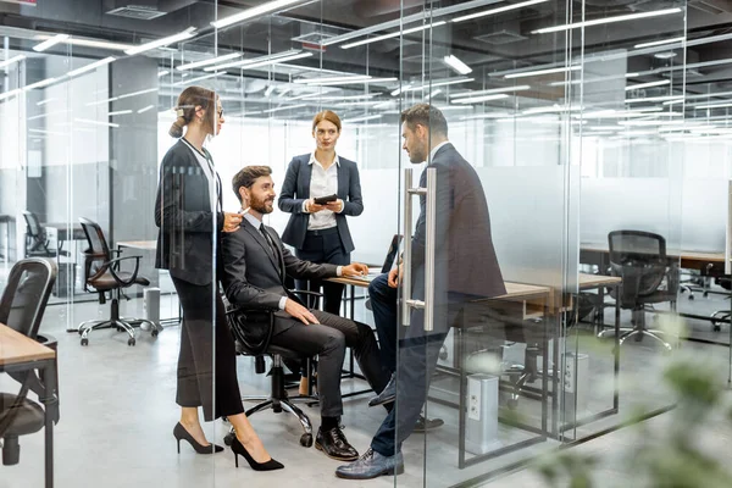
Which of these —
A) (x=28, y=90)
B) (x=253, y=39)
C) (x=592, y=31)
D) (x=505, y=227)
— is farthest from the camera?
(x=253, y=39)

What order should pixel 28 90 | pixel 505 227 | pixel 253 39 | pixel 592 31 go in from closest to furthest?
pixel 28 90 → pixel 505 227 → pixel 592 31 → pixel 253 39

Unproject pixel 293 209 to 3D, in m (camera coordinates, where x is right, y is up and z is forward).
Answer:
(-0.46, 0.22, 4.54)

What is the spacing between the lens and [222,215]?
2.73 meters

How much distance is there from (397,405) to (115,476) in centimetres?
105

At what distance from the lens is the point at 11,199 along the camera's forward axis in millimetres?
2264

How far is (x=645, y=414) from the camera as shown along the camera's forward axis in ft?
1.78

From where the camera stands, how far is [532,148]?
124 inches

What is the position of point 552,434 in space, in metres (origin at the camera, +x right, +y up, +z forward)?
(0.88, -0.90, 3.39)

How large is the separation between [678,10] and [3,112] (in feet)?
11.8

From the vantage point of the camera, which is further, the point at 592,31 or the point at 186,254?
the point at 592,31

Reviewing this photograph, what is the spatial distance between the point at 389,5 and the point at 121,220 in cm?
551

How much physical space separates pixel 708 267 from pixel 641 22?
2.96m

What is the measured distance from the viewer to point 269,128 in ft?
23.2

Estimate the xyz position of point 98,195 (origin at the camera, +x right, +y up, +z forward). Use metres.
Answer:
(-0.94, 0.17, 2.53)

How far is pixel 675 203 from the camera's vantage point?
14.1 feet

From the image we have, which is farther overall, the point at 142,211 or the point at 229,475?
the point at 229,475

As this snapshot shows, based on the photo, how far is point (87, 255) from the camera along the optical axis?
249 cm

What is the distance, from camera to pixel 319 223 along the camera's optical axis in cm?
453

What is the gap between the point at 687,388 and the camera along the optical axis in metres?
0.43

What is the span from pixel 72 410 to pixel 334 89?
5.26m

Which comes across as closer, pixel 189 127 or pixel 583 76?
pixel 189 127

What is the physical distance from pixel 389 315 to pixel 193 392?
49.2 inches
